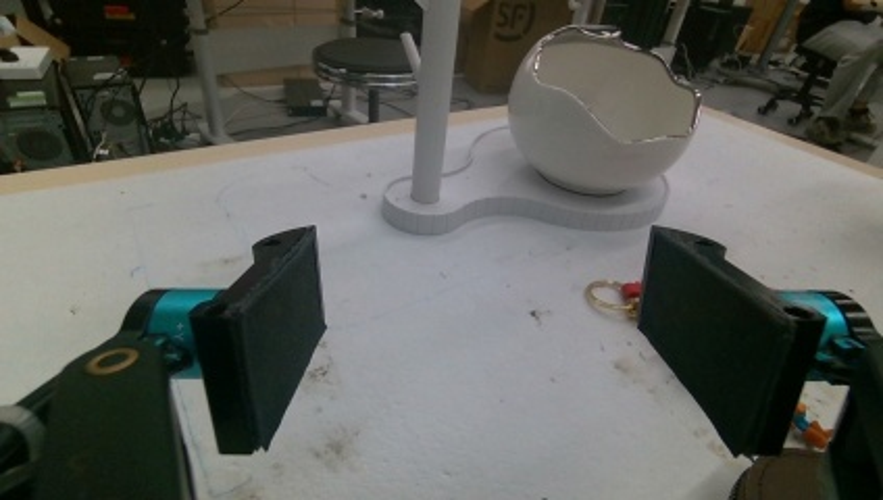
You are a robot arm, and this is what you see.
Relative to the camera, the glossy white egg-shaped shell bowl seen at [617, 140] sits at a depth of 28.6 cm.
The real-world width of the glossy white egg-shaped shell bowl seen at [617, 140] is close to 12.3 cm.
